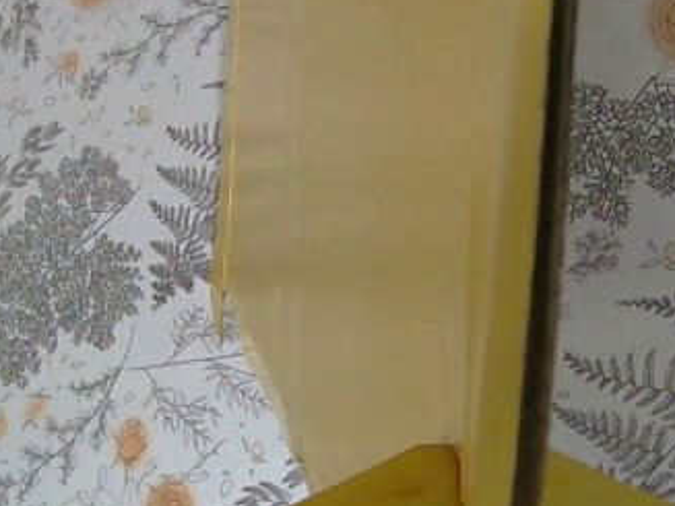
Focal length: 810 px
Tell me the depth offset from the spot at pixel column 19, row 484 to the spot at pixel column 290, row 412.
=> approximately -9.0 centimeters
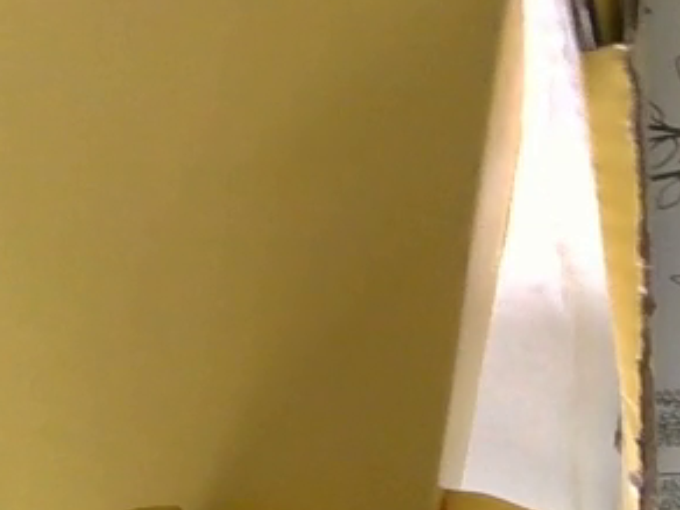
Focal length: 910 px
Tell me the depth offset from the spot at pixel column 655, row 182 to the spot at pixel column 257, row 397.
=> approximately -3.5 centimeters
